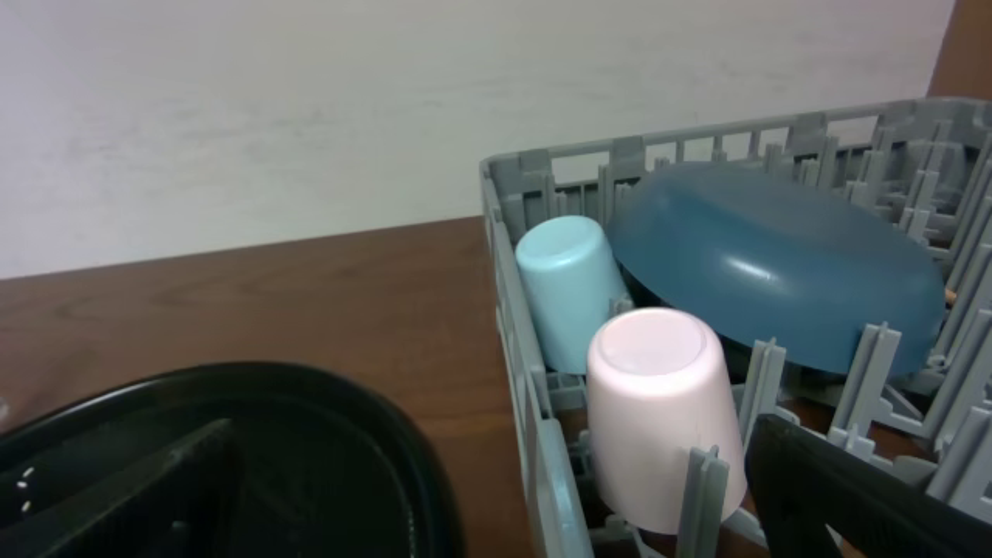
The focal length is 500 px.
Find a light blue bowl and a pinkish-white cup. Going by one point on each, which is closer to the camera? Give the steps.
Light blue bowl: pixel (769, 258), depth ≈ 25.7 cm
Pinkish-white cup: pixel (662, 411), depth ≈ 19.8 cm
Depths: 19.8 < 25.7
Closer to the camera: pinkish-white cup
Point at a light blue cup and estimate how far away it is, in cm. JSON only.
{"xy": [569, 273], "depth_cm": 29.6}
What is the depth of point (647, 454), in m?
0.21
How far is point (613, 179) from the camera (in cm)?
51.1
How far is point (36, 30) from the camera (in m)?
0.50
